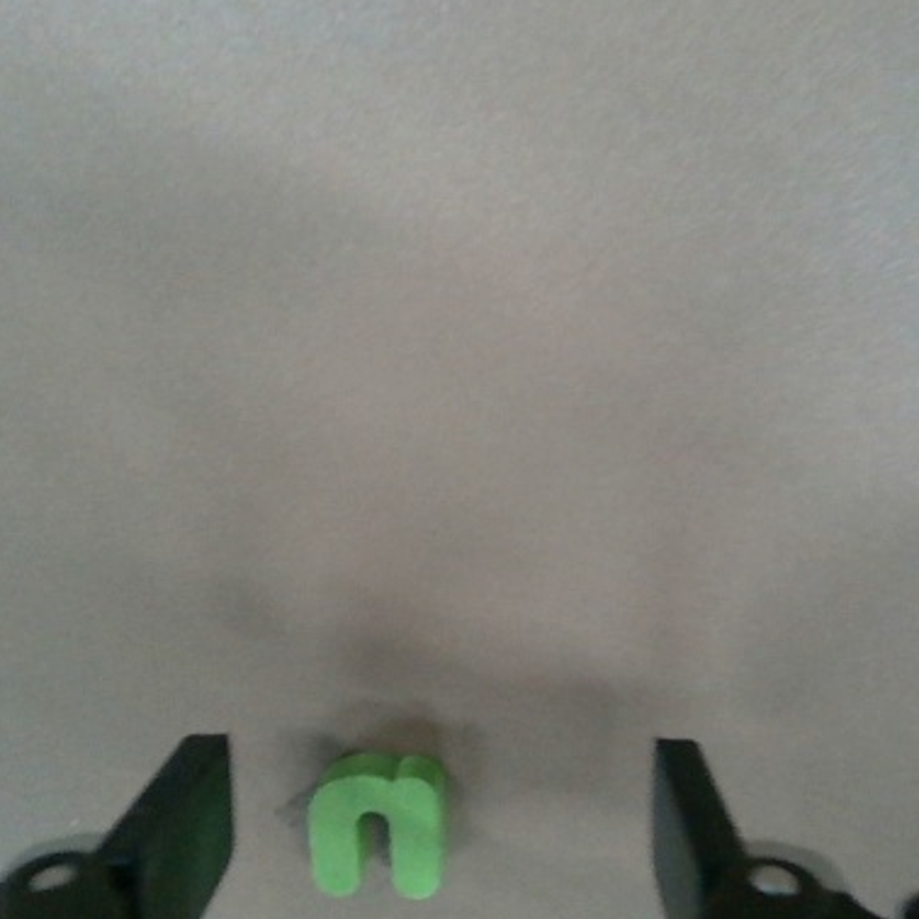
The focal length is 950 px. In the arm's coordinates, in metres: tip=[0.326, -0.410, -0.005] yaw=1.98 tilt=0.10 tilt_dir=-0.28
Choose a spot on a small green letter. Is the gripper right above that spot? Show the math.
Small green letter: pixel (402, 791)
Going straight down, the gripper lands at: (439, 811)
Offset right in the image ≈ -0.005 m
Offset up in the image ≈ 0.006 m
Image right, in the arm's axes = (cos(yaw), sin(yaw)) = (cos(1.98), sin(1.98)) = (-0.398, 0.917)
Image up, in the arm's axes = (-sin(yaw), cos(yaw)) = (-0.917, -0.398)
Move = offset right × image right + offset up × image up = -0.005 × (-0.398, 0.917) + 0.006 × (-0.917, -0.398) = (-0.004, -0.007) m
Target = tip + move = (0.326, -0.410) + (-0.004, -0.007) = (0.322, -0.417) m
Length of the move = √((-0.004)² + (-0.007)²) = 0.008 m
Lined up (within 0.02 m)? 0.008 < 0.02, so yes
